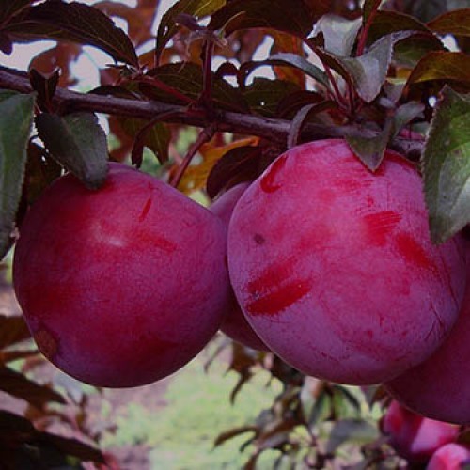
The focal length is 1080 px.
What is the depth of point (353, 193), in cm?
21.9
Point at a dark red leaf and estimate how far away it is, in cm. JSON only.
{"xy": [189, 86], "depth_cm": 25.8}
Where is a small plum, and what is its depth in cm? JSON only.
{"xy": [342, 265], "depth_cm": 21.5}
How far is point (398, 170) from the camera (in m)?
0.225
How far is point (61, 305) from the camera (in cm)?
23.2
